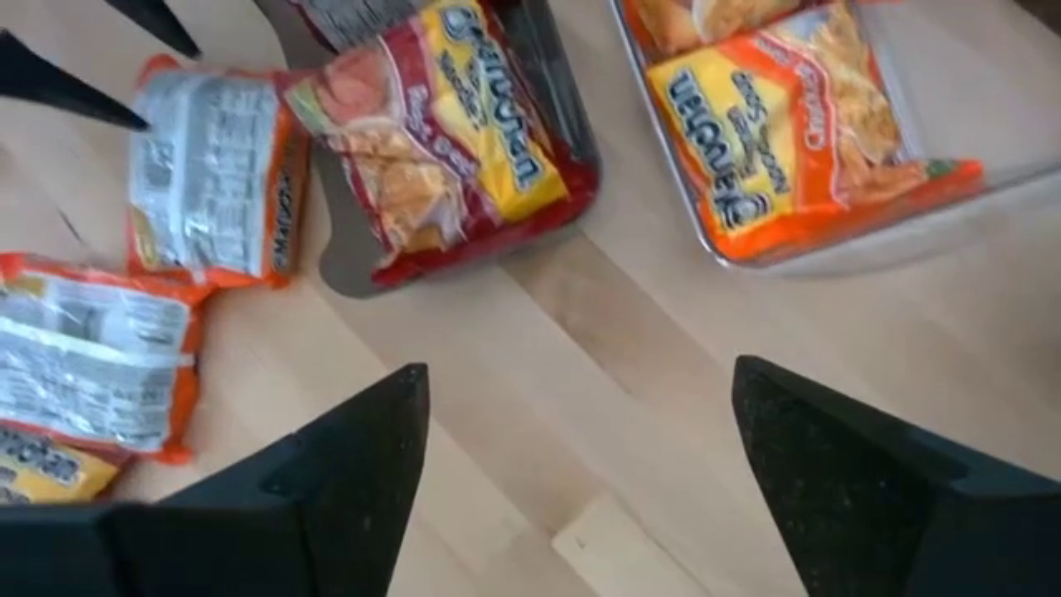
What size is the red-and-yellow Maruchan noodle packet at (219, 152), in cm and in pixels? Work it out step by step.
Actual span ≈ 13.2 cm
Edges: (201, 281), (231, 70)
Span in pixels = sqrt((231 - 201)^2 + (281 - 70)^2) = 213 px
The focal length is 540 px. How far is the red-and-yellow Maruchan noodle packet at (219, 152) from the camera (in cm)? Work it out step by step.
Distance from the camera = focal length * actual span / span in pixels = 540 * 13.2 / 213 = 33.5 cm
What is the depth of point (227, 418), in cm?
35.0
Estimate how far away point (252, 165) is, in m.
0.310
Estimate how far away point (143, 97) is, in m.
0.325
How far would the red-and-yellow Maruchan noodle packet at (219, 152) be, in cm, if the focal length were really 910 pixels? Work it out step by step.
Distance from the camera = focal length * actual span / span in pixels = 910 * 13.2 / 213 = 56.4 cm
